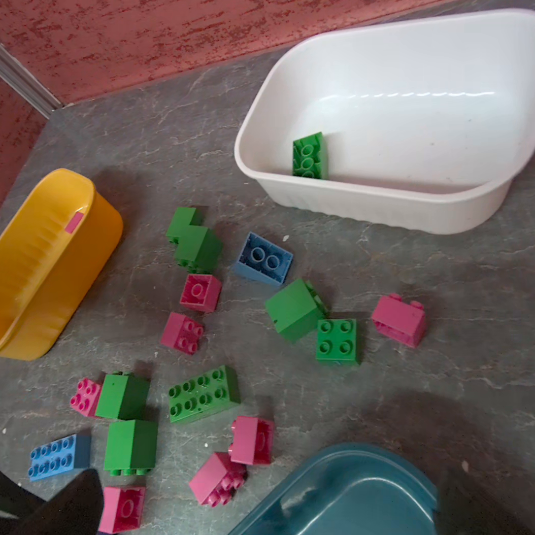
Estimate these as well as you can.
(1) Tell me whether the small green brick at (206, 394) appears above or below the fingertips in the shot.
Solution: above
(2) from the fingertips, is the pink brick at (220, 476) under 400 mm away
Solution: yes
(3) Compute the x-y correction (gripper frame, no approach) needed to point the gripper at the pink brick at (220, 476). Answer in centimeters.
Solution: 3.0 cm to the left and 14.4 cm down
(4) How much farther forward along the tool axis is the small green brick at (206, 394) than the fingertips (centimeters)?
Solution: 17.4 cm
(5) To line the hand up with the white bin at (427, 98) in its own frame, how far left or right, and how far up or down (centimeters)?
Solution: 16.4 cm to the right and 9.8 cm up
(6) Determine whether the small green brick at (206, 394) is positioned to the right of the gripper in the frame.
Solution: no
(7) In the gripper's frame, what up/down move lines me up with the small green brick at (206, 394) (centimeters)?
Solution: 12.3 cm down
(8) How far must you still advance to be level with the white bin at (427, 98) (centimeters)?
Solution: 31.4 cm
